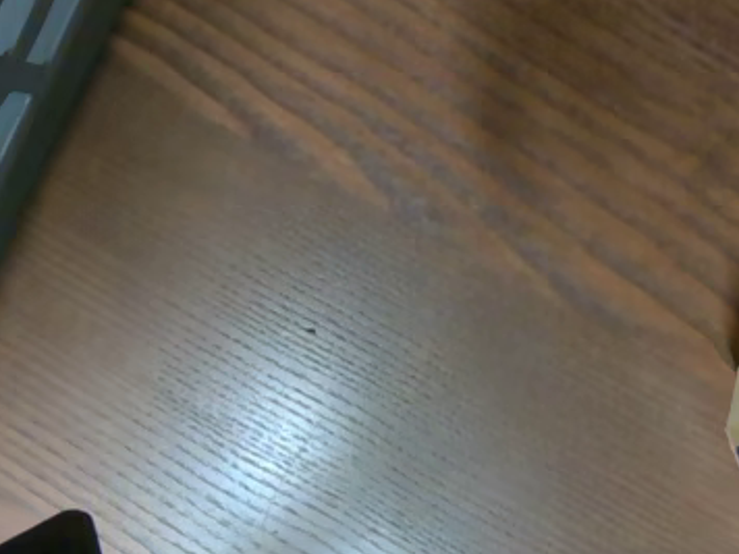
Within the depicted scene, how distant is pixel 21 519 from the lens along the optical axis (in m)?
0.290

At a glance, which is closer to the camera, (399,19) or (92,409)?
(399,19)

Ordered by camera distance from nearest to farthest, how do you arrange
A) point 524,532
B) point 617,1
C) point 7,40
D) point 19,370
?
1. point 7,40
2. point 617,1
3. point 524,532
4. point 19,370

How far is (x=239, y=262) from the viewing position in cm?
26.5

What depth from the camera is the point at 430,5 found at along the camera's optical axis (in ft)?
0.803

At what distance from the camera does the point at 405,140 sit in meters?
0.251

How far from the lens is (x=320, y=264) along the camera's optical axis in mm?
260

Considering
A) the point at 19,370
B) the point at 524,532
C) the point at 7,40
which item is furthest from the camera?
the point at 19,370

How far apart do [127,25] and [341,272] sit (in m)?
0.120

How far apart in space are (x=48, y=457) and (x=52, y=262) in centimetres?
8.2

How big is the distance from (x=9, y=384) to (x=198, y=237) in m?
0.102

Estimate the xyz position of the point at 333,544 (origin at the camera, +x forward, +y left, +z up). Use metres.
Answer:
(0.272, 0.015, -0.110)

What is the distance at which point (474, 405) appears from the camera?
258 mm

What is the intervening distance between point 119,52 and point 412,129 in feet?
0.371

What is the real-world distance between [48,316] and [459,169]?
173mm

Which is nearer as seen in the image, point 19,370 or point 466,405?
point 466,405

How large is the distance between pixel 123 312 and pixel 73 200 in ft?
0.154

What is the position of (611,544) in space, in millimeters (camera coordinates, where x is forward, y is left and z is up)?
(256, -96, -107)

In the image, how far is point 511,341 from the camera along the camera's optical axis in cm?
25.3

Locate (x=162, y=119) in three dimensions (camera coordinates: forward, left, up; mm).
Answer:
(263, 77, 59)

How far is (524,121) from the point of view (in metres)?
0.244

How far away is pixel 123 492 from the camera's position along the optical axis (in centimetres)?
28.2

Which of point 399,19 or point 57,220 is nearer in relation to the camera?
point 399,19
